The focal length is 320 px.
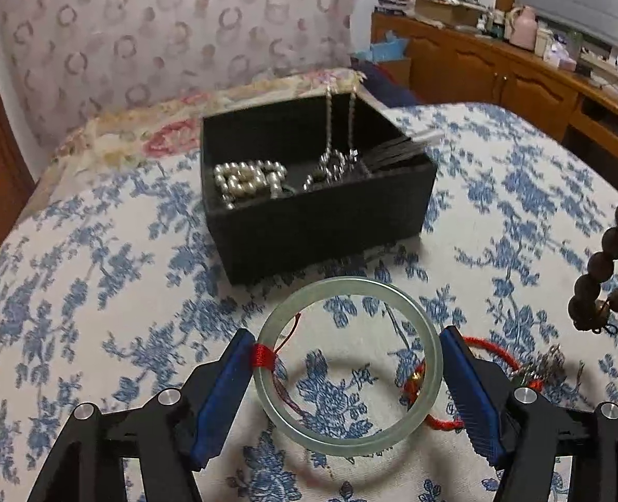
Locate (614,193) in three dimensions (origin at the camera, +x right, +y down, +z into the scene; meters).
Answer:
(0.353, -0.069, 0.241)

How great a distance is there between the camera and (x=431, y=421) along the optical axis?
0.410ft

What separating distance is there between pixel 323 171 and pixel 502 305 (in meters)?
0.165

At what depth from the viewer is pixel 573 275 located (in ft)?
0.569

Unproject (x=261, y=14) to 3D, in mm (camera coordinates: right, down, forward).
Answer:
(-338, -1421, 1540)

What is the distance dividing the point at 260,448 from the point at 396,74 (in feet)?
6.353

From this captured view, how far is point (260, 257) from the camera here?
174 millimetres

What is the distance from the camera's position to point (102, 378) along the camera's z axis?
0.147 metres

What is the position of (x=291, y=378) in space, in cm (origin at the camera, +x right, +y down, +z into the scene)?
(-1.0, 6.2, 14.8)

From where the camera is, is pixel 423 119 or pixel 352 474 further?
pixel 423 119

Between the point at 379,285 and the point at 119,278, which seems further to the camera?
the point at 119,278

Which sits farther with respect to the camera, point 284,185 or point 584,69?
point 584,69

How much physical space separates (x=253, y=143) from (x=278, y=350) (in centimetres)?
17.0

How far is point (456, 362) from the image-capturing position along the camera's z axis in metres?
0.090

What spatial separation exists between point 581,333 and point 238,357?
200 millimetres

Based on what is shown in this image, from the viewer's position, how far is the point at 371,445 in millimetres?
96

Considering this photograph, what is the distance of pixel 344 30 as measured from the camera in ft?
5.744

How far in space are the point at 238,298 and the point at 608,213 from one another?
1.158 ft

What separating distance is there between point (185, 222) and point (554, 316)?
0.266 metres

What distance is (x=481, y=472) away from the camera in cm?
10.5

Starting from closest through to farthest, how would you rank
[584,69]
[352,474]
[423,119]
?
[352,474] → [423,119] → [584,69]

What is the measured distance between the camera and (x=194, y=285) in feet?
0.623

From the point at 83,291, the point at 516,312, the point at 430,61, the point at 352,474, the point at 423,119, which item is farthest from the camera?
the point at 430,61
